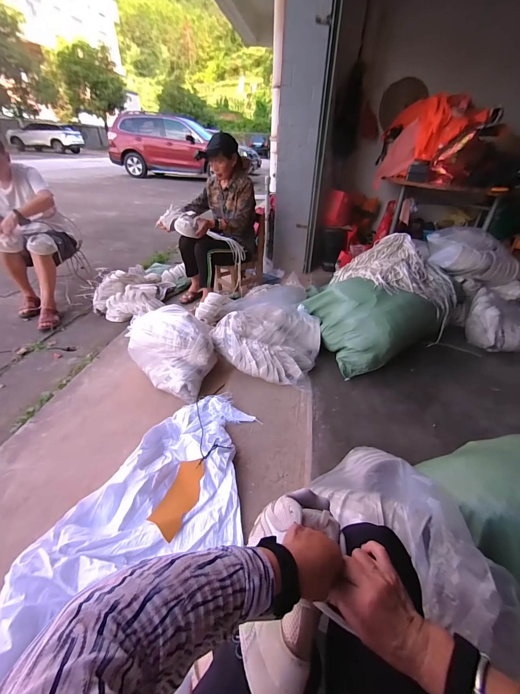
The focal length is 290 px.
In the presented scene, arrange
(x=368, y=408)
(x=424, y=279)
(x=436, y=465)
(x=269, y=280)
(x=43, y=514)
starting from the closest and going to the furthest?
(x=436, y=465), (x=43, y=514), (x=368, y=408), (x=424, y=279), (x=269, y=280)

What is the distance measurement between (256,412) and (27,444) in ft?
3.036

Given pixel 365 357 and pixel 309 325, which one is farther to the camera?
pixel 309 325

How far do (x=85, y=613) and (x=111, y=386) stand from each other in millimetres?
1425

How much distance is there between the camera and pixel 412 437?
1188 millimetres

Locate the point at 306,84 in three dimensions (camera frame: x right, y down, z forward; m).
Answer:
(0.324, -1.796, 1.961)

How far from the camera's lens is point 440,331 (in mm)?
1758

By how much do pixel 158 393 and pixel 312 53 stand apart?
2.321 metres

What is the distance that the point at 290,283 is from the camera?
7.734ft

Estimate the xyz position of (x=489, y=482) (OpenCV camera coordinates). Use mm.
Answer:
(596, 352, 724)

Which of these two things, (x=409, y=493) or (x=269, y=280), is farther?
(x=269, y=280)

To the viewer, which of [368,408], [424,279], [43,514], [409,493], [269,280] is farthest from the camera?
[269,280]

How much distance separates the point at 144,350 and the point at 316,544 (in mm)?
1252

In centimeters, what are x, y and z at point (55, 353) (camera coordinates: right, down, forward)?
(-123.0, 3.9, 181.4)

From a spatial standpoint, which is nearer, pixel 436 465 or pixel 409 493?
pixel 409 493

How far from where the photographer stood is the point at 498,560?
646mm

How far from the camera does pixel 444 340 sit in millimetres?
1919

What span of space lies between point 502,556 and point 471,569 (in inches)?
8.03

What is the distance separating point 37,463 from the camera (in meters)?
1.145

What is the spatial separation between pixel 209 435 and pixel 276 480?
29.8 centimetres

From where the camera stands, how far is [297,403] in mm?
1333

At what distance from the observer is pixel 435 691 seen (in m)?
0.298

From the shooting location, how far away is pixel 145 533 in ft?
2.808
